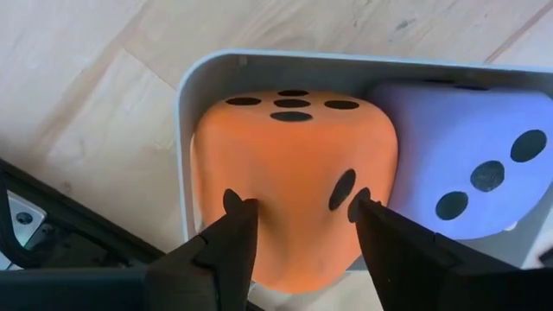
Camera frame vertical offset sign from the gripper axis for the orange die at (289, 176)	up
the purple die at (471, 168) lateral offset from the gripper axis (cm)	right 8
